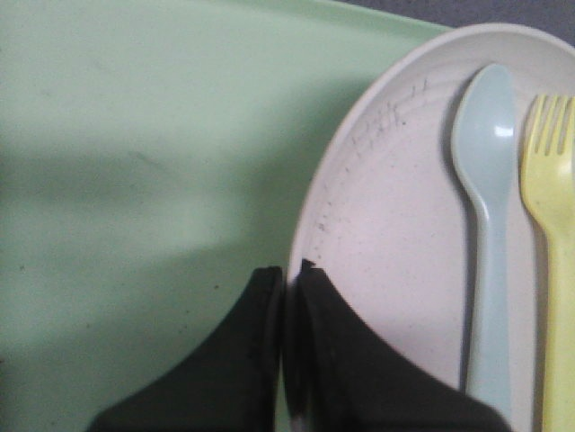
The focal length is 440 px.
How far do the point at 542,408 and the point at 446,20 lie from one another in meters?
0.227

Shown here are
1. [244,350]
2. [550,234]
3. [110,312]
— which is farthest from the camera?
[550,234]

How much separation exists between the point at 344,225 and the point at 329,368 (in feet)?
0.275

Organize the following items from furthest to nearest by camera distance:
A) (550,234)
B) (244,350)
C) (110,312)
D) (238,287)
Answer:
1. (550,234)
2. (238,287)
3. (110,312)
4. (244,350)

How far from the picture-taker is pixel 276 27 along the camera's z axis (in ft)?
0.698

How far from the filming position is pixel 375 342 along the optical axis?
0.081 m

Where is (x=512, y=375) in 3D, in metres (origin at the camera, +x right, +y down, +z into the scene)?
(0.097, 0.078, 0.192)

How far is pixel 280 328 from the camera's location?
0.107 metres

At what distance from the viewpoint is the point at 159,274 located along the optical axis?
0.153 meters

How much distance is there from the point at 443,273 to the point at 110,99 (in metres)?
0.146

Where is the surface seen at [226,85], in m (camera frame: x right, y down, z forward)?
(-0.026, -0.047, 0.189)

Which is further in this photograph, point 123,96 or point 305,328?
point 123,96

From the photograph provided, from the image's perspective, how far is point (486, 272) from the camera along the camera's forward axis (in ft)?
0.608

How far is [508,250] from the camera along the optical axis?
0.196 meters

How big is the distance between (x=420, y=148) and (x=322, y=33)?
88mm

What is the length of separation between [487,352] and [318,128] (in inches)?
4.71

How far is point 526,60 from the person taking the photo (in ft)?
0.600

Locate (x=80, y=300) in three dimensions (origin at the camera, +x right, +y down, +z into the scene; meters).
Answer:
(-0.065, 0.033, 0.140)

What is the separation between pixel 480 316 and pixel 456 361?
0.068 feet

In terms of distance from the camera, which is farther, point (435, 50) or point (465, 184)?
point (465, 184)

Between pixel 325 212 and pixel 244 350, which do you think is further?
pixel 325 212

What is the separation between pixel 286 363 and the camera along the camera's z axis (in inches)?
4.36

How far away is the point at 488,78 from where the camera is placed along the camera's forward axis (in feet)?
0.603
